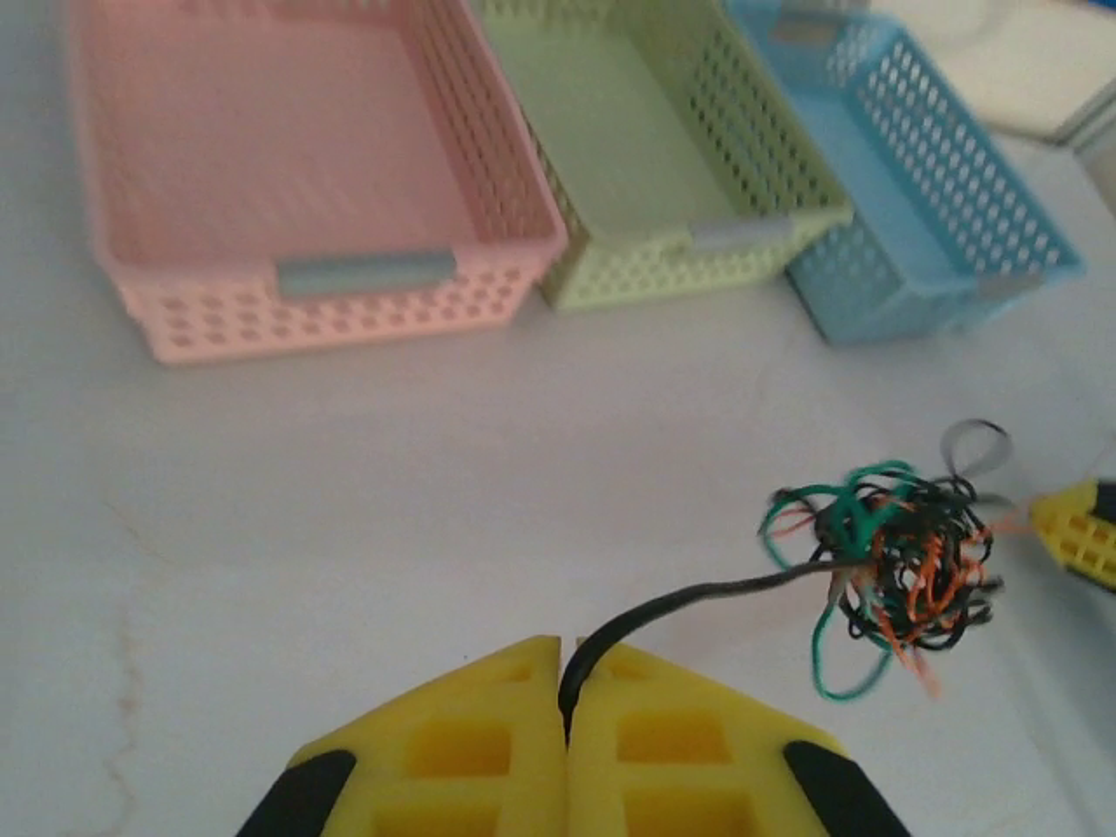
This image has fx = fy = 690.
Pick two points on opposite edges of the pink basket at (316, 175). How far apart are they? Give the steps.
Real span ≈ 21.1 cm
Opposite edges: (87, 186), (529, 137)
Span in pixels = √((529 - 87)² + (186 - 137)²) = 445 px
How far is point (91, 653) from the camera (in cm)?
27.3
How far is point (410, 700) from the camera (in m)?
0.074
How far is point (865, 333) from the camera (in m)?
0.492
